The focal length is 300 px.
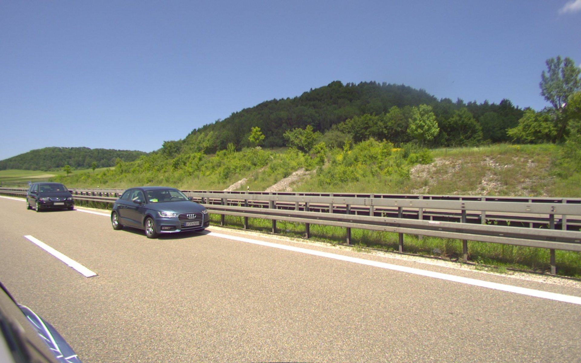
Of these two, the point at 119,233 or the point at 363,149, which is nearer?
the point at 119,233

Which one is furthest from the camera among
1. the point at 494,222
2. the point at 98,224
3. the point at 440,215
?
the point at 98,224

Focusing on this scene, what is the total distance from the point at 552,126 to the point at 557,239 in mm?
47882

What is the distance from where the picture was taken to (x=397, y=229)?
21.2 ft

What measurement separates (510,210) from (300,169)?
41178 millimetres

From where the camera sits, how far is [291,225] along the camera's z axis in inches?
399

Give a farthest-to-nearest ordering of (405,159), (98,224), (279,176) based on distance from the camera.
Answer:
(279,176) > (405,159) > (98,224)

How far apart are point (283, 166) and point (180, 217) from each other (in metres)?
38.7

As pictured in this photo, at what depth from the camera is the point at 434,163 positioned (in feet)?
110

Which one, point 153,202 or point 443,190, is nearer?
point 153,202

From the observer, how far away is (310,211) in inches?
389

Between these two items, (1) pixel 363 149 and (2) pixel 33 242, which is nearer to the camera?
(2) pixel 33 242

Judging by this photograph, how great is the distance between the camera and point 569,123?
40885mm

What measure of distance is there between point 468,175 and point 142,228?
2843 centimetres

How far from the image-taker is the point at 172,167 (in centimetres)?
7160

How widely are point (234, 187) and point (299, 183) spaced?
12289 mm

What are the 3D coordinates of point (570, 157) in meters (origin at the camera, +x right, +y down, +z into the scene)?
(24.08, -1.90, 25.51)

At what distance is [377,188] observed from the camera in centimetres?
3124

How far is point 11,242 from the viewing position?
800cm

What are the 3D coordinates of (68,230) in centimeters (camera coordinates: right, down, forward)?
(-734, 162, 1018)

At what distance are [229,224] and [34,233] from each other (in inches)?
240

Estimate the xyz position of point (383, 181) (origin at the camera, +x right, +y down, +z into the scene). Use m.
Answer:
(10.44, 0.09, 32.21)

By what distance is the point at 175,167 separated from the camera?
235 feet
